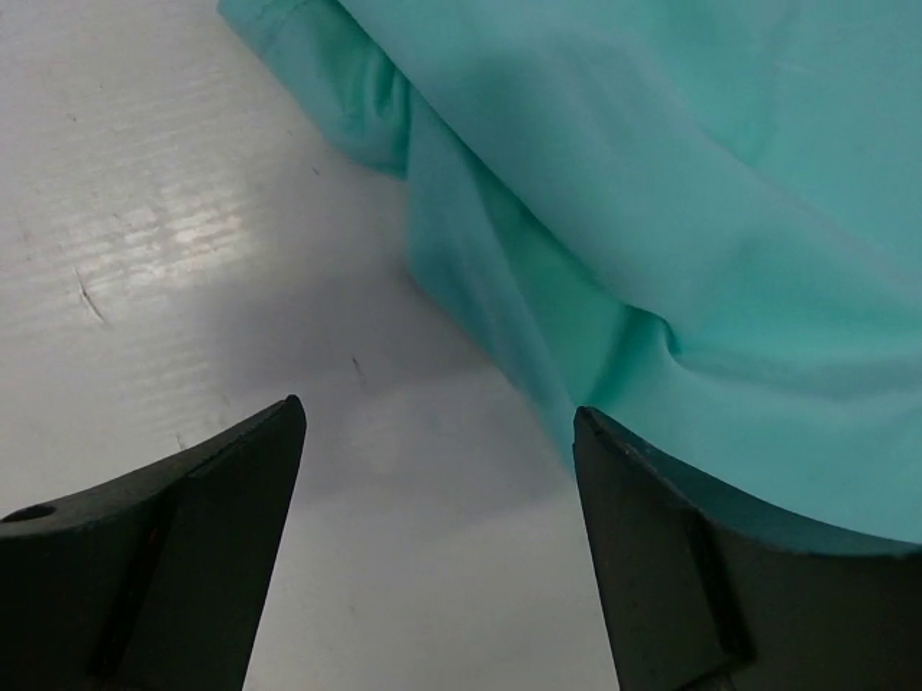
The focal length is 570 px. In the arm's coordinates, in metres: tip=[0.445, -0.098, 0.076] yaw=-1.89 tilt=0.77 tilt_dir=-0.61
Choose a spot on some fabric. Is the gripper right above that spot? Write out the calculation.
Fabric: at (667, 205)
Going straight down, the gripper lands at: (401, 375)
Offset right in the image ≈ 0.078 m
Offset up in the image ≈ 0.058 m
Image right, in the arm's axes = (cos(yaw), sin(yaw)) = (cos(-1.89), sin(-1.89)) = (-0.314, -0.949)
Image up, in the arm's axes = (-sin(yaw), cos(yaw)) = (0.949, -0.314)
Move = offset right × image right + offset up × image up = 0.078 × (-0.314, -0.949) + 0.058 × (0.949, -0.314) = (0.031, -0.092) m
New position = tip + move = (0.445, -0.098) + (0.031, -0.092) = (0.476, -0.190) m
Length of the move = √(0.031² + (-0.092)²) = 0.097 m
Lined up (within 0.02 m)? 0.097 ≥ 0.02, so no
